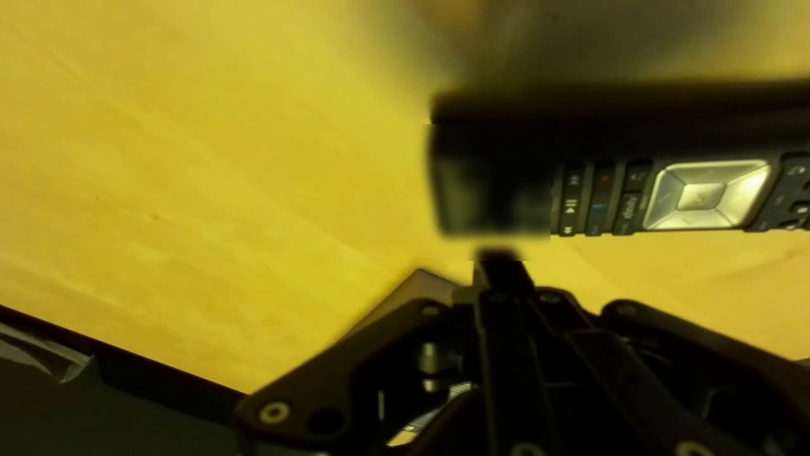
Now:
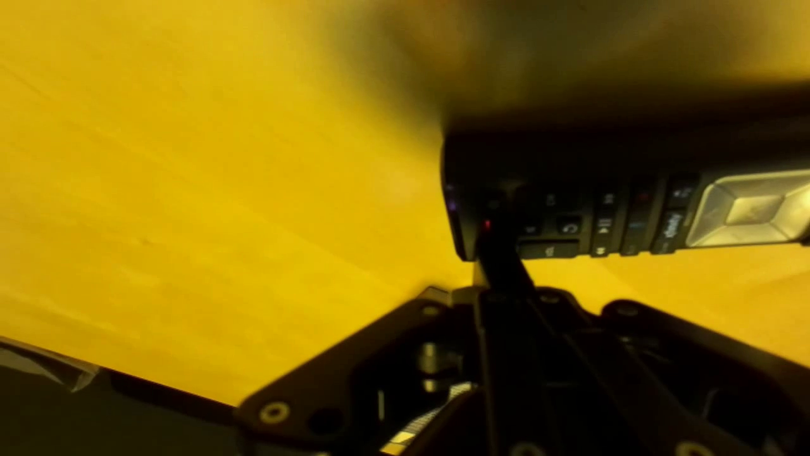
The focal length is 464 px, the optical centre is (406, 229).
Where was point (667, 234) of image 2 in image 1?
[625, 215]
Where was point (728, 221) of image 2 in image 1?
[679, 206]
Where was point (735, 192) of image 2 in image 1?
[684, 179]
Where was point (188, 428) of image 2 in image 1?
[176, 423]
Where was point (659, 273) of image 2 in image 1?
[623, 257]
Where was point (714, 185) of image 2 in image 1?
[665, 171]
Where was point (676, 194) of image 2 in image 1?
[632, 177]
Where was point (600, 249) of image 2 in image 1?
[567, 229]
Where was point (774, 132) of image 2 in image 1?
[716, 127]
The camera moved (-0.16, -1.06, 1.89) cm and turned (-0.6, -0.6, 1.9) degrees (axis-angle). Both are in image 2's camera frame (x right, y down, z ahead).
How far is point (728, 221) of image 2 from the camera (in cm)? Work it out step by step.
Same point in image 1: (679, 206)
Lens distortion: small
With the camera's turn undone = (679, 206) rotated by (0.6, 0.6, -1.9) degrees = (685, 192)
Parallax in x = 685 - 728 = -43 px
Pixels from centre = 685 - 406 = 279 px
Depth = (focal length × move right - pixels from centre × move ahead) / parallax = (464 × (-0.16) - 279 × 1.89) / (-43) = (-74.24 - 527.31) / (-43) = -601.55 / (-43) = 14.0 cm
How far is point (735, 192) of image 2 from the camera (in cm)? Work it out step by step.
Same point in image 1: (684, 179)
Lens distortion: small
With the camera's turn undone = (684, 179) rotated by (0.6, 0.6, -1.9) degrees = (689, 164)
Parallax in x = 689 - 735 = -46 px
Pixels from centre = 689 - 406 = 283 px
Depth = (focal length × move right - pixels from centre × move ahead) / parallax = (464 × (-0.16) - 283 × 1.89) / (-46) = (-74.24 - 534.87) / (-46) = -609.11 / (-46) = 13.2 cm
